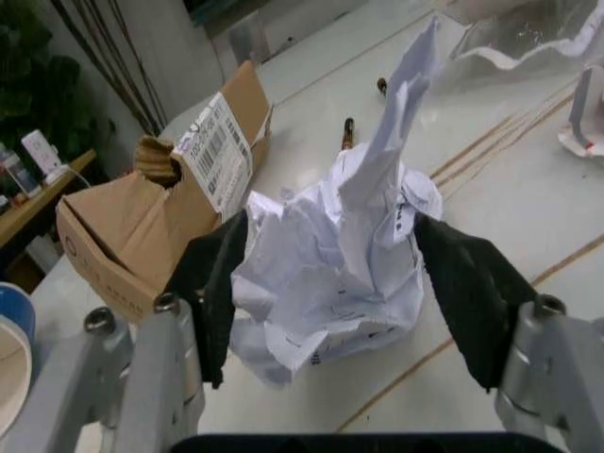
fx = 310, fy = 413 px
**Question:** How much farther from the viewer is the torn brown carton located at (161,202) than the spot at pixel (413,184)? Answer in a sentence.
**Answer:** It's 5.3 cm farther away.

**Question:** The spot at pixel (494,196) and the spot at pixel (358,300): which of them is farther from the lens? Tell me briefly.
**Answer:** the spot at pixel (494,196)

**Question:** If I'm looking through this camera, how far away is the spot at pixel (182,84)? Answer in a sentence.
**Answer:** The camera is 240.2 cm from the spot at pixel (182,84).

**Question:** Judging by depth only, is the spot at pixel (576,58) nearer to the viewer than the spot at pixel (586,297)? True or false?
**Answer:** False.

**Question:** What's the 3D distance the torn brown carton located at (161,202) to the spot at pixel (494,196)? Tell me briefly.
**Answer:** Somewhere around 20.0 cm.

